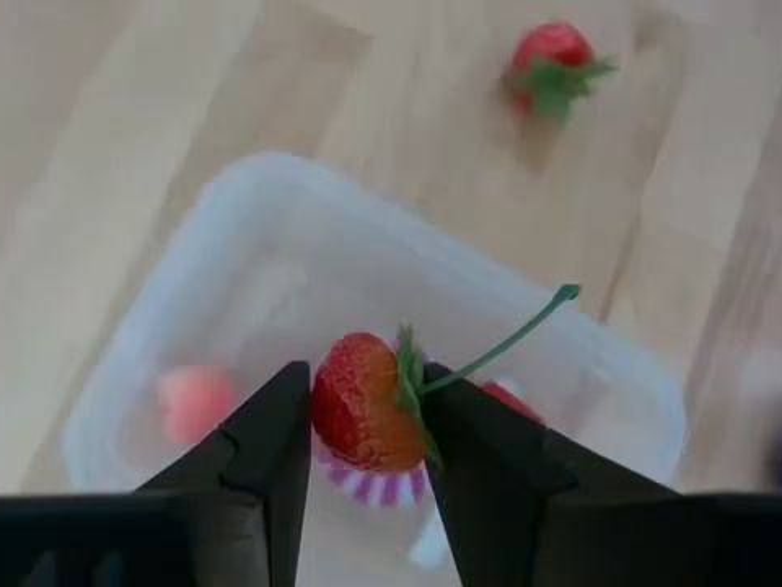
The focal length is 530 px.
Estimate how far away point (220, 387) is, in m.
0.182
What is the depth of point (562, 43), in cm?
20.9
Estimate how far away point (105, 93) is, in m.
0.215
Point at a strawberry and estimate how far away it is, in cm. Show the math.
Position in the image: (554, 66)
Edge pixels: (520, 40), (580, 96)
Size in pixels = sqrt((580 - 520)**2 + (96 - 40)**2) = 82 px
Physical size ~ 3.4 cm
Depth = focal length * physical size / size in pixels = 530 * 3.4 / 82 = 22.0 cm
